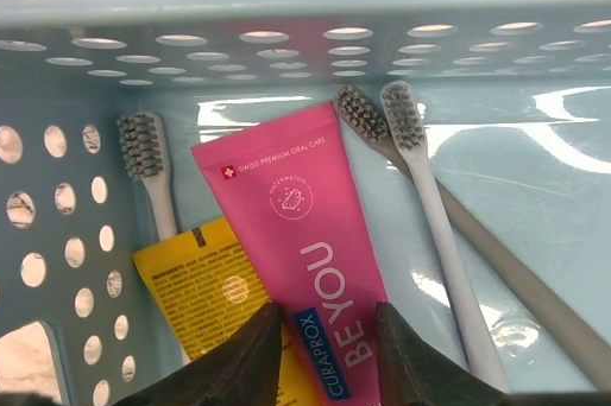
Sweeping sideways from the photo's centre, which direction gets you to the white brush near (400, 107) before you hit the edge, right or left?

Right

Would 'it's to the left of the white brush near (400, 107)' be a correct hint for locating the pink tube near (278, 176) in this photo?

Yes

